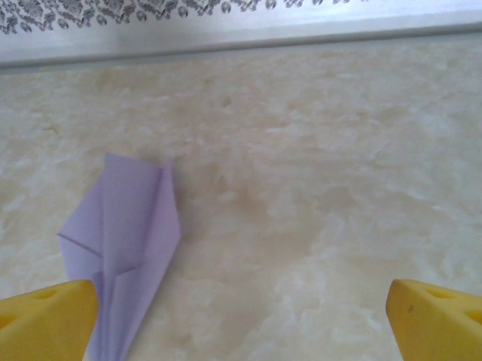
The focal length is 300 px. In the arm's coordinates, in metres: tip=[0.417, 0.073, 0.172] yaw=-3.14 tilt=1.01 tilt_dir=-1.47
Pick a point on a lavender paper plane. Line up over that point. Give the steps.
Lavender paper plane: at (119, 238)
Where the gripper would land: (272, 337)
Gap right in the picture ≈ -0.128 m
Gap up in the picture ≈ 0.076 m
Picture right, in the arm's axes = (cos(yaw), sin(yaw)) = (cos(-3.14), sin(-3.14)) = (-1.000, -0.002)
Picture up, in the arm's axes = (-sin(yaw), cos(yaw)) = (0.002, -1.000)
Move = gap right × picture right + gap up × picture up = -0.128 × (-1.000, -0.002) + 0.076 × (0.002, -1.000) = (0.128, -0.076) m
New position = tip + move = (0.417, 0.073) + (0.128, -0.076) = (0.545, -0.003) m
Distance to move = √(0.128² + (-0.076)²) = 0.149 m
Lined up before moving (within 0.02 m)? 0.149 ≥ 0.02, so no
